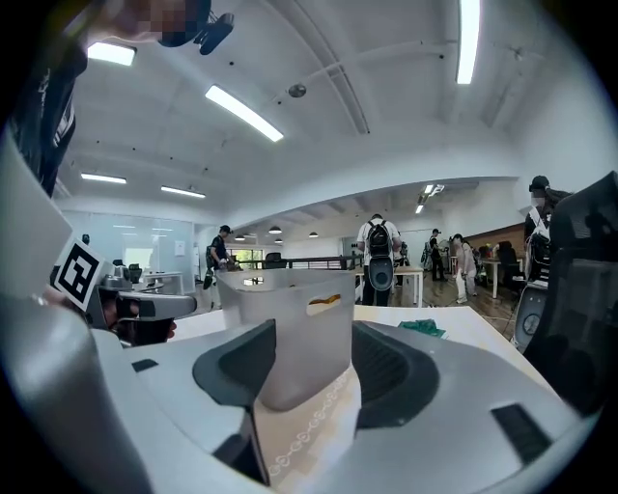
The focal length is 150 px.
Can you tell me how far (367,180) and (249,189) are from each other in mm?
3739

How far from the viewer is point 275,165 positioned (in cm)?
389.5

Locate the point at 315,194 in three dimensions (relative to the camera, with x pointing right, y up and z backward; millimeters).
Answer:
(132, 1279, -3314)

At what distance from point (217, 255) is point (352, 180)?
3.174 metres

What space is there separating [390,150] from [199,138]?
4348 mm

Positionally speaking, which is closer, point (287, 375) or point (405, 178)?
point (287, 375)

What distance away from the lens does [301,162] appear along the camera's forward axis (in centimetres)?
345.3

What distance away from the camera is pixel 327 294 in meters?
0.203

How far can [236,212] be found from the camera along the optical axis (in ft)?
16.295

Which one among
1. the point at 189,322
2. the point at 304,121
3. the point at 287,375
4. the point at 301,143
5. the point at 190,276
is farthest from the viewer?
the point at 190,276

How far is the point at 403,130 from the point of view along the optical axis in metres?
2.206

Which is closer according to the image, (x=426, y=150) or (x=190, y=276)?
(x=426, y=150)

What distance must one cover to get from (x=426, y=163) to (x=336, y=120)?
2013mm

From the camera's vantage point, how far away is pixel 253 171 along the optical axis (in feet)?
13.618

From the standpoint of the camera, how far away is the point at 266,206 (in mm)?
4154

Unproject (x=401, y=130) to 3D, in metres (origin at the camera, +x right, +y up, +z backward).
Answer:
(1.884, 2.433, -2.224)

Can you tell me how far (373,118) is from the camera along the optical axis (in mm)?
2258

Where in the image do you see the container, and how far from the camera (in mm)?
(290, 317), 168 mm
